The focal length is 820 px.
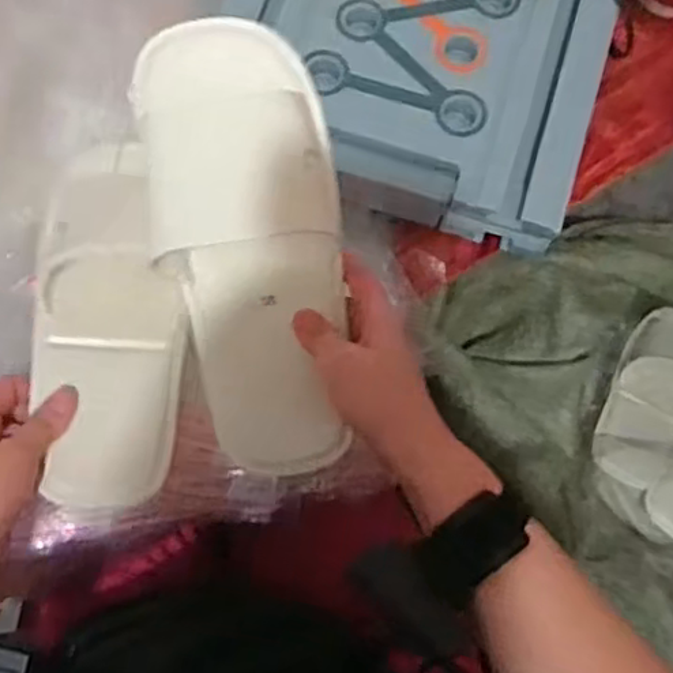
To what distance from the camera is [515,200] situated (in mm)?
627

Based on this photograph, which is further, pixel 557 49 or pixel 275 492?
pixel 557 49

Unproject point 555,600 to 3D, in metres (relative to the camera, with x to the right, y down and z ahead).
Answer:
(0.114, 0.138, 0.435)

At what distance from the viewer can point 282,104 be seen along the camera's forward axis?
490 mm

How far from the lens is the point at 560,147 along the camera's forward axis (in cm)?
63.9

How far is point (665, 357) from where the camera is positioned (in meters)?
1.03

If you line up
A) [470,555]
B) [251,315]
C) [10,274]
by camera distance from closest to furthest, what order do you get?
[470,555], [251,315], [10,274]

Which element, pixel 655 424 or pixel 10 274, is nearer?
pixel 10 274

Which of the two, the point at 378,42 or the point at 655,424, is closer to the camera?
the point at 378,42

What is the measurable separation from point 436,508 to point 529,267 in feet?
1.90

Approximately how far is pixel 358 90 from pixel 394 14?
0.07m

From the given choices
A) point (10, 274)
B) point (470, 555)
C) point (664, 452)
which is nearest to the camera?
point (470, 555)

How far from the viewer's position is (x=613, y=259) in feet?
3.12

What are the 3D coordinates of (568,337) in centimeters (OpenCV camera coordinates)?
(27.1, 0.1, 98.0)

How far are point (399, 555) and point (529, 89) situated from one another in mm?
382

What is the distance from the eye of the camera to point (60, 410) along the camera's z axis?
1.634 feet

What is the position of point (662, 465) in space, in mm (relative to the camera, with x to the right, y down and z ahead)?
(384, 153, 992)

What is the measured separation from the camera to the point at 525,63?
655 mm

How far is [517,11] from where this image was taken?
0.67 metres

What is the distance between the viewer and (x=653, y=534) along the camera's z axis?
100.4 centimetres

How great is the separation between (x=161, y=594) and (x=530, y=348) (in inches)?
21.91

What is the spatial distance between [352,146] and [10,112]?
0.26 m

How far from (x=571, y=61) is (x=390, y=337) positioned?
314 millimetres
